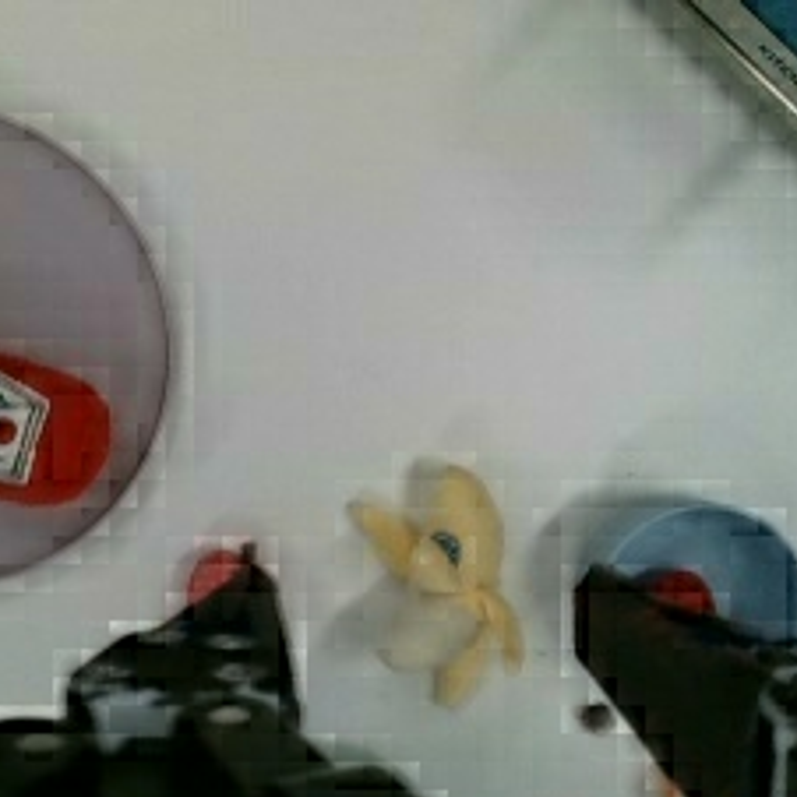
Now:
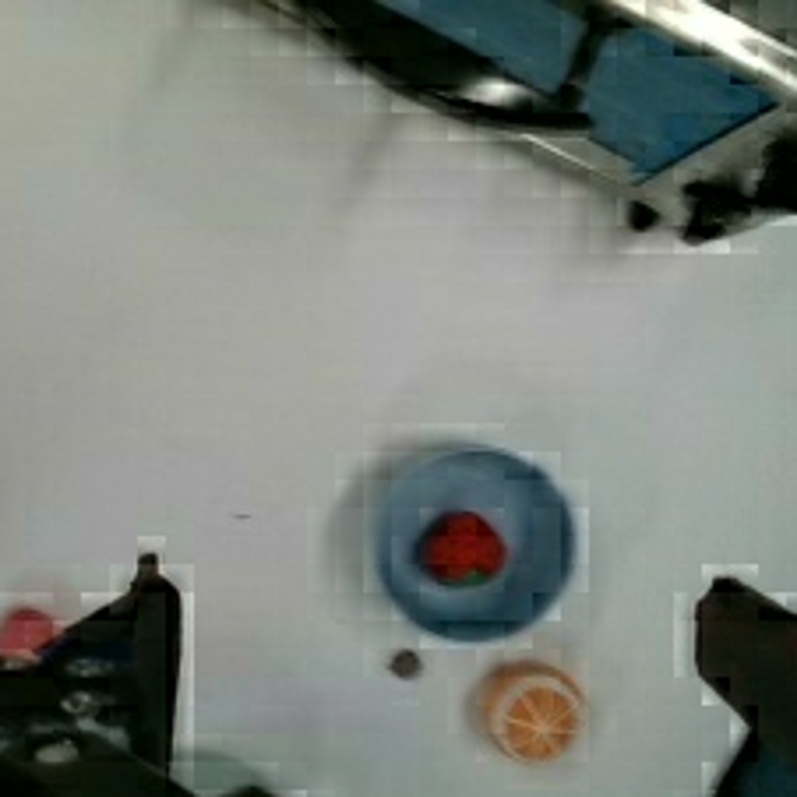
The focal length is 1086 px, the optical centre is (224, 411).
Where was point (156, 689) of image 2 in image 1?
on the gripper
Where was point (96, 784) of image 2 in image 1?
on the gripper
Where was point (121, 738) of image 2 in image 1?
on the gripper
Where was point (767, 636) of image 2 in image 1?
on the gripper
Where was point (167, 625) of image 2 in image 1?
on the gripper
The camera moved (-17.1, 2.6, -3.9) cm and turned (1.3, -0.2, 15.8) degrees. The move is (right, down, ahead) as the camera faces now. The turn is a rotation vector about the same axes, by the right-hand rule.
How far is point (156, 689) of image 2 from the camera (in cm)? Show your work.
Same point in image 1: it moves with the camera, so can't triangulate
Depth ~ 12.1 cm
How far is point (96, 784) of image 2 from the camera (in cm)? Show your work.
Same point in image 1: it moves with the camera, so can't triangulate
Depth ~ 9.7 cm
